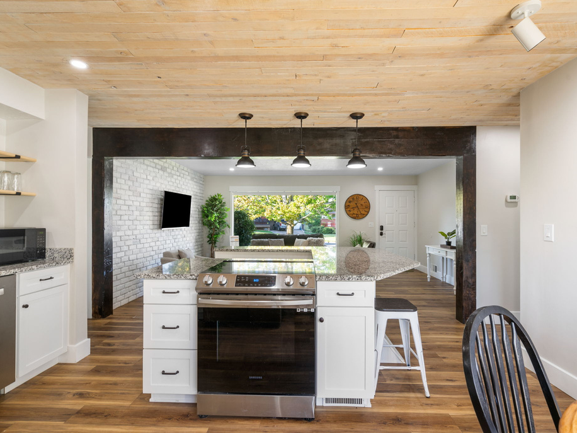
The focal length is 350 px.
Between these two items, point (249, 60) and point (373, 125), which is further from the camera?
point (373, 125)

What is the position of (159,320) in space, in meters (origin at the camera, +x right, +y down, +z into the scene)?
(-0.80, 0.65, 2.20)

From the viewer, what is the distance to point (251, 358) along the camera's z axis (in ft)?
6.76

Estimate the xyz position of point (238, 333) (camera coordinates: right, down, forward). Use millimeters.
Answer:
(-292, 682, 2062)

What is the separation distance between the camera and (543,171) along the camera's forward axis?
250cm

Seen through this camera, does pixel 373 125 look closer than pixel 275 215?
Yes

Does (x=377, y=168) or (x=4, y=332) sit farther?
(x=377, y=168)

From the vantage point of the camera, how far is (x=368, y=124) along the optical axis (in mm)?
3771

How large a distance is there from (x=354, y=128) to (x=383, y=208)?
4.88 meters

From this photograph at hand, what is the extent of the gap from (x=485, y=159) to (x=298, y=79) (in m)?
2.48

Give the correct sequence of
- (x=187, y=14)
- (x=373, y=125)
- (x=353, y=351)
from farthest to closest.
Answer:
(x=373, y=125), (x=353, y=351), (x=187, y=14)

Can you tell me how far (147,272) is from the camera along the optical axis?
7.32 feet

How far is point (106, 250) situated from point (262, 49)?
3045mm

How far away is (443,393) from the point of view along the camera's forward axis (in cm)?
233

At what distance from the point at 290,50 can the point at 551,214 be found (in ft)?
6.90

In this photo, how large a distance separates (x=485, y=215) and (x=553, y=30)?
7.63ft

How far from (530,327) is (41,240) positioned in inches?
151

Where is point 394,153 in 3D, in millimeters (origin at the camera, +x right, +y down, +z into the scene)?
(1167, -695, 3850)

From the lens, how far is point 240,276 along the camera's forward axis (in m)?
2.10

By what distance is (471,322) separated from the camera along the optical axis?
1.04 m

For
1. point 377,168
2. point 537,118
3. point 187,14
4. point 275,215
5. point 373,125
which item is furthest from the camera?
point 275,215

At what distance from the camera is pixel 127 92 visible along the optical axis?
2.92 metres

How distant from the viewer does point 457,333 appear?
3.53m
